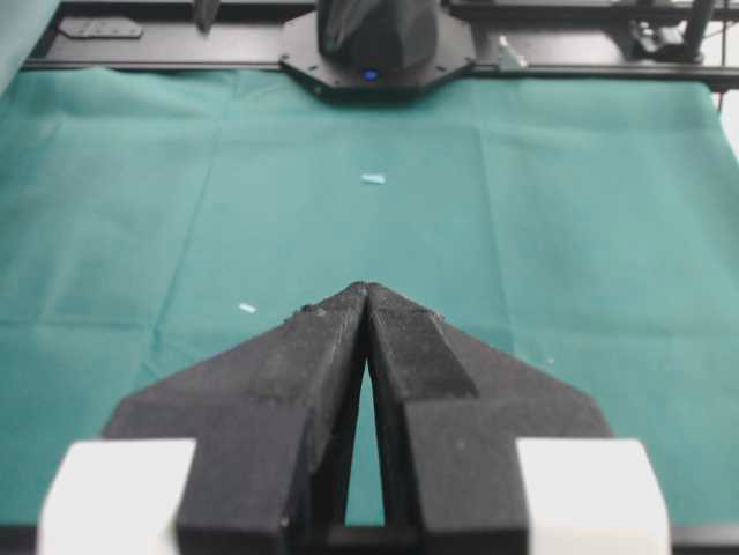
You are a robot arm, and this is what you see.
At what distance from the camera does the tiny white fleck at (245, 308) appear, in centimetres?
52.1 centimetres.
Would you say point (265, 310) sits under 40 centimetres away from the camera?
No.
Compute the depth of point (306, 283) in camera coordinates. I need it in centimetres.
54.1 centimetres.
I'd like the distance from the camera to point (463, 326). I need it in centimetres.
50.6 centimetres.
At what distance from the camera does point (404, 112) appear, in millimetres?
721 millimetres.
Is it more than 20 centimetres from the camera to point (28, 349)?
Yes.
